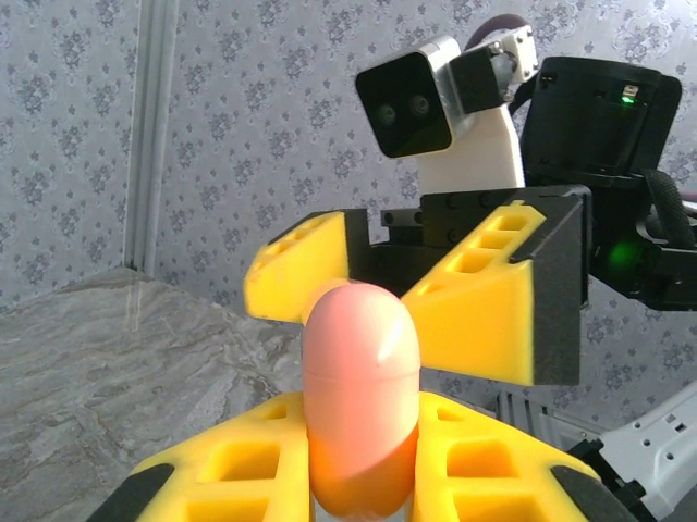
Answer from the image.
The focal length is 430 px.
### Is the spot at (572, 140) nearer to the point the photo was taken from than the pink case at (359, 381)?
No.

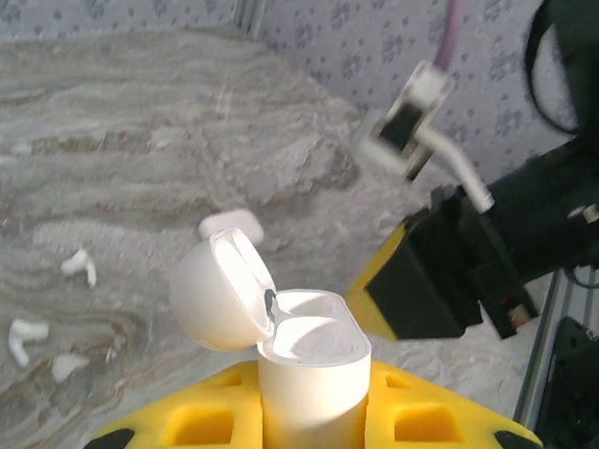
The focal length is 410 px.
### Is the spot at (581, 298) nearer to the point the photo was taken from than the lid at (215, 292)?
No.

